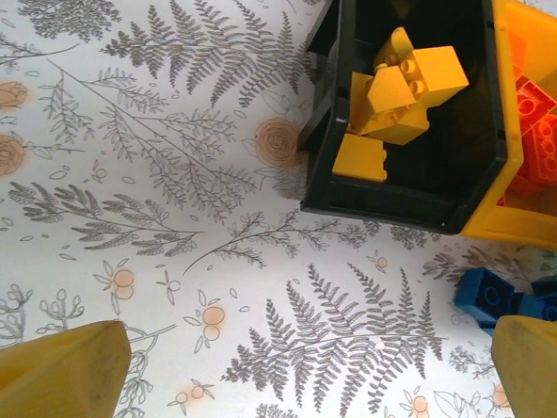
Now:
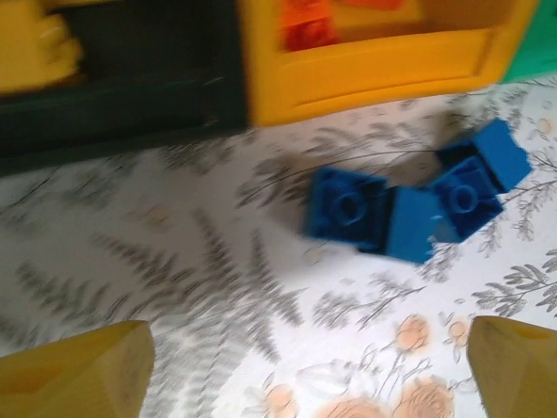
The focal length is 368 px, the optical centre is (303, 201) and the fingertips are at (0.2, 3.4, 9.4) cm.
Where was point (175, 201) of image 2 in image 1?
[392, 259]
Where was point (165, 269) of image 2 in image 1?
[378, 296]
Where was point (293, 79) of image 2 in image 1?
[491, 218]
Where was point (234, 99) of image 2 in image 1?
[462, 218]
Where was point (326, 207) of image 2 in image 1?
[482, 291]
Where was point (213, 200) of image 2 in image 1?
[410, 265]
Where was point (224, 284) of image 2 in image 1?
[405, 318]
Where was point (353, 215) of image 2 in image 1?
[493, 300]
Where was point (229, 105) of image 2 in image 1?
[458, 220]
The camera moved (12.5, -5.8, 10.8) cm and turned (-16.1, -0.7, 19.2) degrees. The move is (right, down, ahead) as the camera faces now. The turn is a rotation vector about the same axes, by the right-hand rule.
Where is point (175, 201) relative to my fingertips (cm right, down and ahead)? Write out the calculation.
In image 1: (392, 259)
Lens distortion: small
With the camera's turn undone = (392, 259) rotated by (16.1, 0.7, -19.2) degrees = (394, 123)
Parallax in x = 394 - 175 = 219 px
Pixels from centre = 394 - 303 = 91 px
Depth = (focal length * move right - pixels from centre * move ahead) / parallax = (368 * 12.5 - 91 * 10.8) / 219 = (4600 - 982.8) / 219 = 3617.2 / 219 = 16.5 cm
Right of the camera = (x - centre x) * depth / focal length = (175 - 303) * 16.5 / 368 = -5.7 cm
Down from the camera = (y - centre y) * depth / focal length = (201 - 201) * 16.5 / 368 = 0.0 cm
Offset = (right, down, depth) - fingertips = (-5.7, 0.0, 16.5) - (0.2, 3.4, 9.4) = (-5.9, -3.4, 7.1) cm
Is that point where the fingertips would close? no
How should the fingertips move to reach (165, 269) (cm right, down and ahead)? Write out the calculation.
In image 1: (378, 296)
Lens distortion: small
With the camera's turn undone = (378, 296) rotated by (16.1, 0.7, -19.2) degrees = (390, 163)
Parallax in x = 390 - 165 = 225 px
Pixels from centre = 390 - 303 = 87 px
Depth = (focal length * move right - pixels from centre * move ahead) / parallax = (368 * 12.5 - 87 * 10.8) / 225 = (4600 - 939.6) / 225 = 3660.4 / 225 = 16.3 cm
Right of the camera = (x - centre x) * depth / focal length = (165 - 303) * 16.3 / 368 = -6.1 cm
Down from the camera = (y - centre y) * depth / focal length = (269 - 201) * 16.3 / 368 = 3.0 cm
Offset = (right, down, depth) - fingertips = (-6.1, 3.0, 16.3) - (0.2, 3.4, 9.4) = (-6.3, -0.4, 6.9) cm
Is that point where the fingertips would close? no
